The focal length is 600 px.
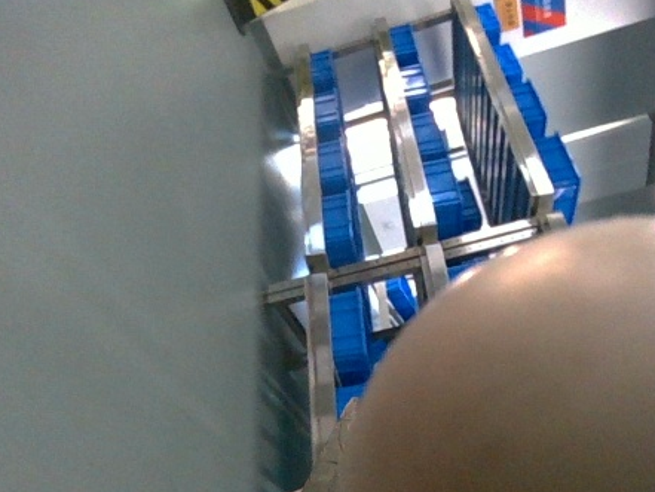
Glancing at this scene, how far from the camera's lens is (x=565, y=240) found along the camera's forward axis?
0.079 m

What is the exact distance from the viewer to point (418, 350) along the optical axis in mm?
75

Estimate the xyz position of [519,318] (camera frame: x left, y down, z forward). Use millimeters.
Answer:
(-22, 9, 69)

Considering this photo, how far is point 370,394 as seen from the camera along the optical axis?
0.080 meters

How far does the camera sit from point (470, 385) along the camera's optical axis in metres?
0.066

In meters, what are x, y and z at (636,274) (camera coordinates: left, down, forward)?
(-0.036, 0.003, 0.067)

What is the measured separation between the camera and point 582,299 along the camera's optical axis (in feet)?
0.221

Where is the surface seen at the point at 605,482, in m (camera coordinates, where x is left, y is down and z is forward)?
(-0.027, 0.023, 0.056)

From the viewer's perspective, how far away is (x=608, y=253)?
2.78 inches

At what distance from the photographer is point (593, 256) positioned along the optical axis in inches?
2.81

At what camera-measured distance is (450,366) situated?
0.226 ft

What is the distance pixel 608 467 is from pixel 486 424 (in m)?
0.013

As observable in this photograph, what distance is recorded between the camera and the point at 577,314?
6.6cm
